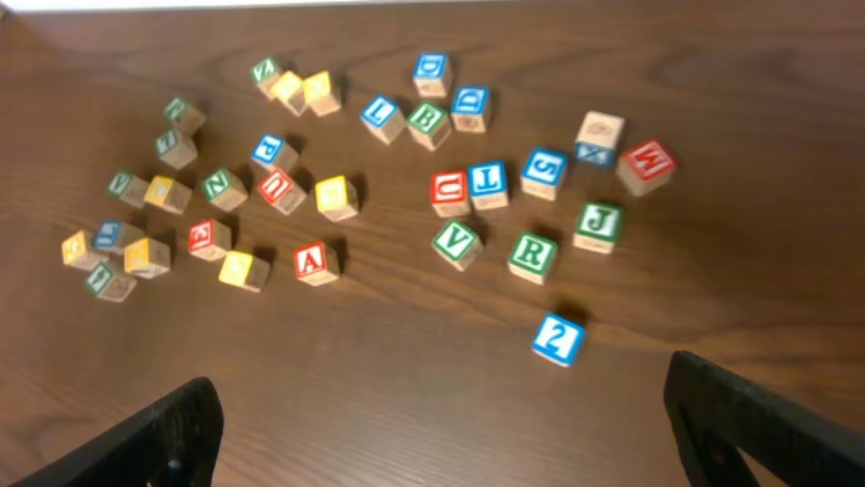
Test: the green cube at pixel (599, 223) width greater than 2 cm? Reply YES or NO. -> YES.
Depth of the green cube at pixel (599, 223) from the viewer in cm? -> ~34.2 cm.
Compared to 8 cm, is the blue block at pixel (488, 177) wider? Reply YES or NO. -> NO.
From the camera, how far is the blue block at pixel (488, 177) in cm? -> ~38.0 cm.
